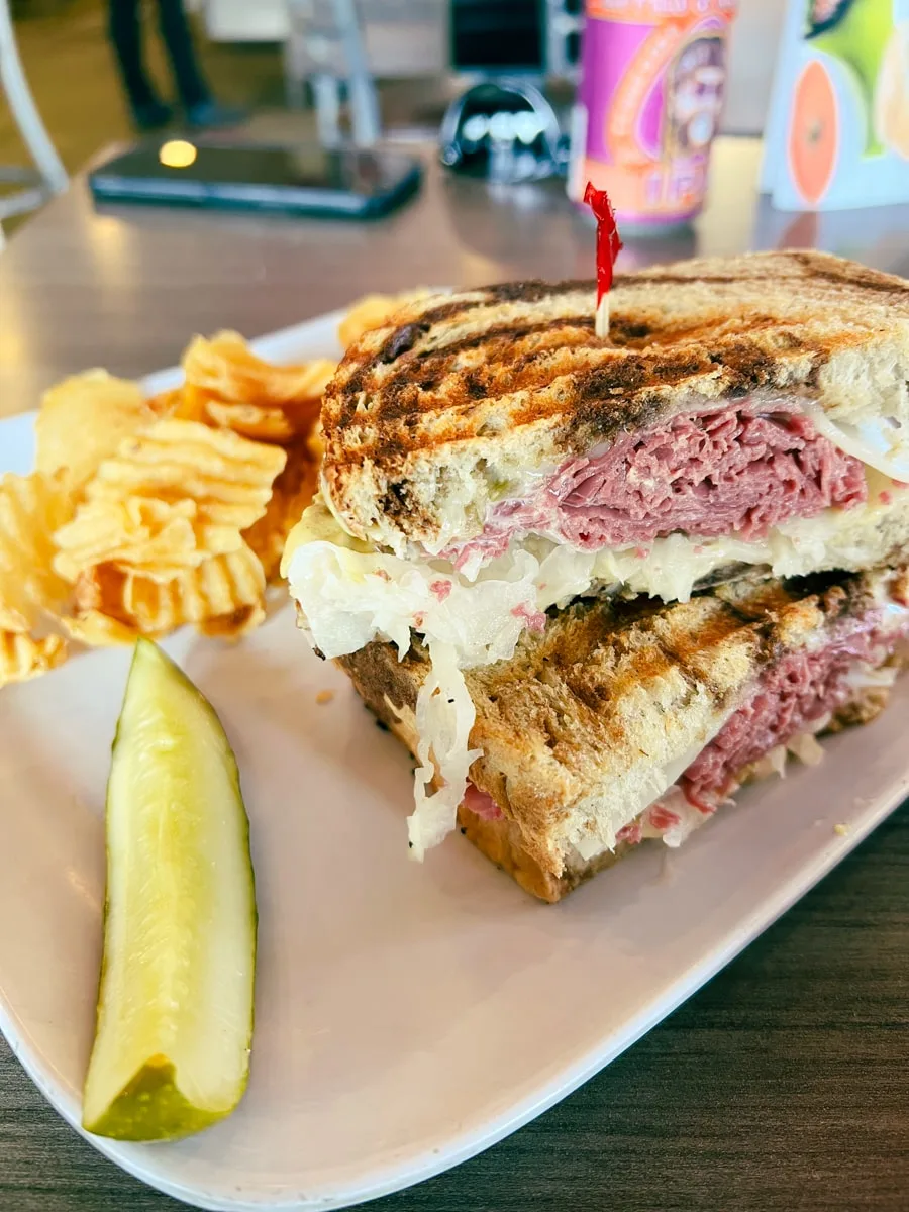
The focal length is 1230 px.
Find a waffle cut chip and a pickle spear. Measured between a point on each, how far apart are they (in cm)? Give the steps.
Waffle cut chip: at (192, 480), depth ≈ 31.9 cm
Pickle spear: at (174, 916), depth ≈ 23.1 cm
Difference across the image ≈ 9.2 cm
Depth difference = 31.9 - 23.1 = 8.8 cm
Total distance = √(difference across the image² + depth difference²) = √(9.2² + 8.8²) = 12.7 cm
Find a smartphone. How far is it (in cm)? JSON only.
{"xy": [261, 177], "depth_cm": 56.8}
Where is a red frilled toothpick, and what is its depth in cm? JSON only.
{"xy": [604, 253], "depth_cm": 26.9}
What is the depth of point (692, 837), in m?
0.263
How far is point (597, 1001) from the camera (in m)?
0.231
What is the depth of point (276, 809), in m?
0.274
